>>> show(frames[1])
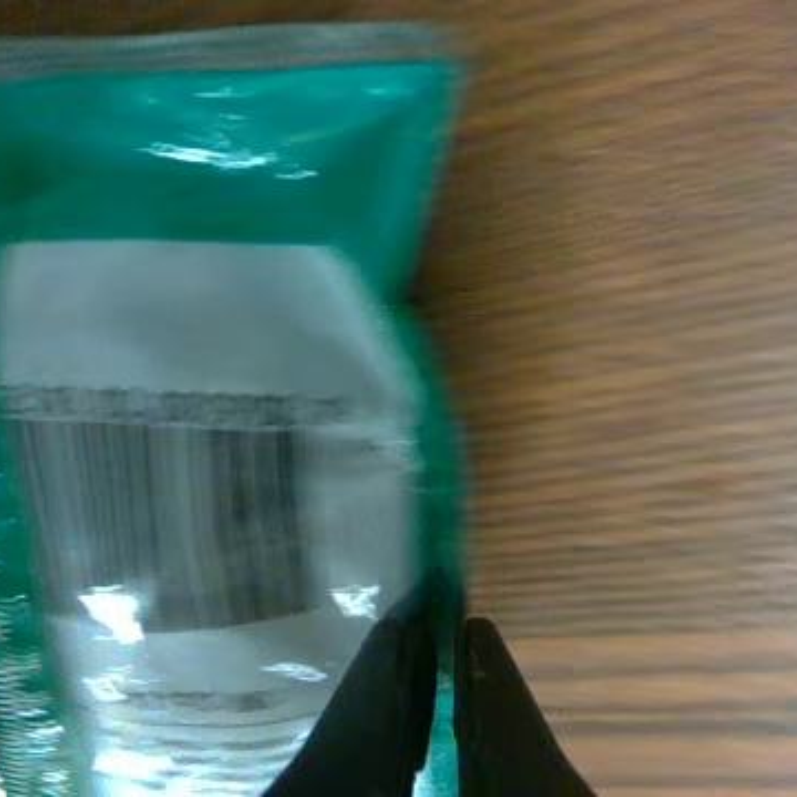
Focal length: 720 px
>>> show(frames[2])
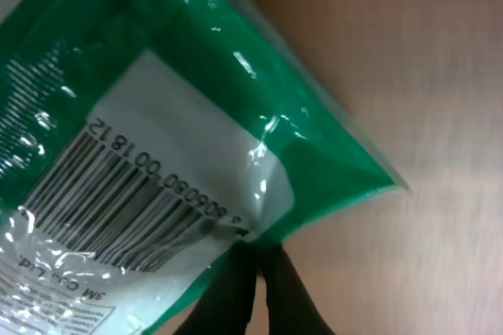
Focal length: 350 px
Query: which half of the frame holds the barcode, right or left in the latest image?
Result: left
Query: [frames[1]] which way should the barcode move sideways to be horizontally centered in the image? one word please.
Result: right
